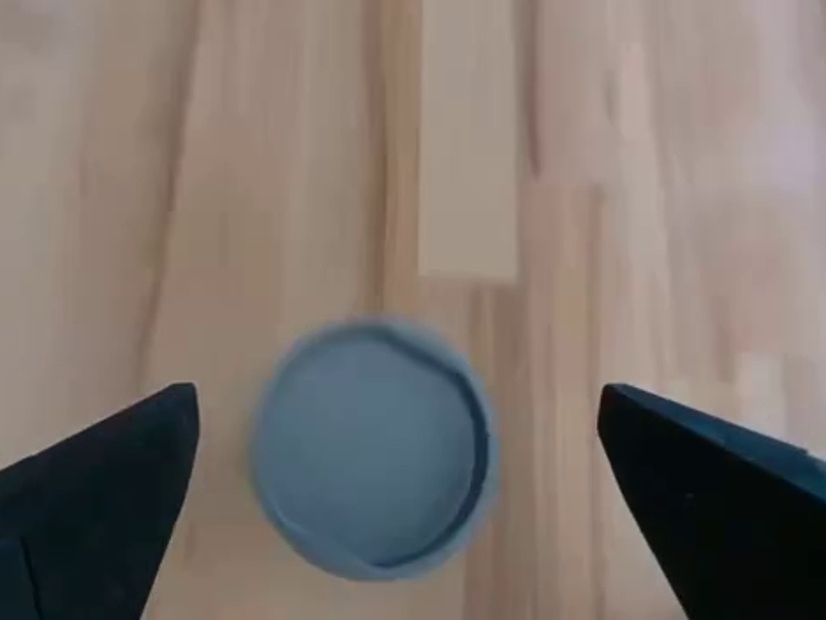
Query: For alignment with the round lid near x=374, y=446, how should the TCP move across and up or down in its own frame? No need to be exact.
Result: left 1 cm, down 3 cm
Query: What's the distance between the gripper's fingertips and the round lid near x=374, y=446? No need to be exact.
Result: roughly 5 cm
